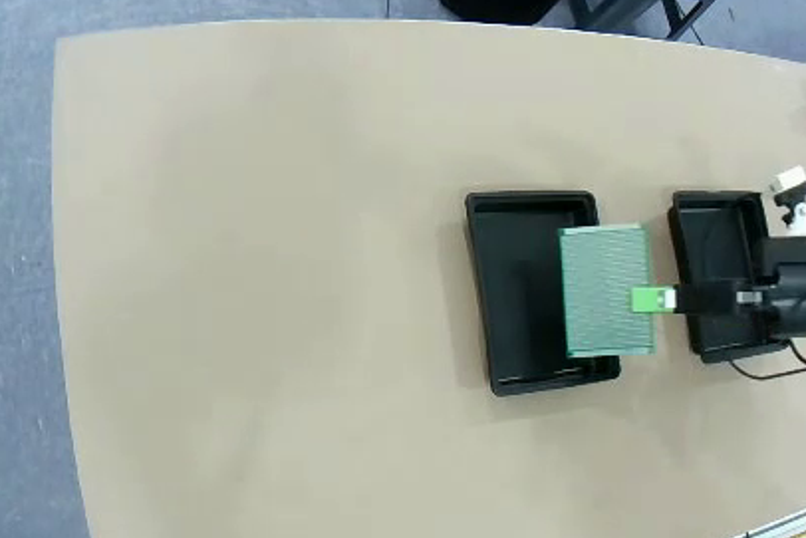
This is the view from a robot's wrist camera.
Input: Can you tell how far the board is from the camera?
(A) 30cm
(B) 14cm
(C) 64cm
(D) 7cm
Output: (C) 64cm
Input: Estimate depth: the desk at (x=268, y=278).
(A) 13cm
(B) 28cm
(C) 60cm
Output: (C) 60cm
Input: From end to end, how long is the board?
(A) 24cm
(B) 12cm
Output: (B) 12cm
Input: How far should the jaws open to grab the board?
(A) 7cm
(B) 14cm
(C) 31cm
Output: (A) 7cm
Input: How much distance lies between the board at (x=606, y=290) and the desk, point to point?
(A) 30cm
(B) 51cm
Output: (A) 30cm
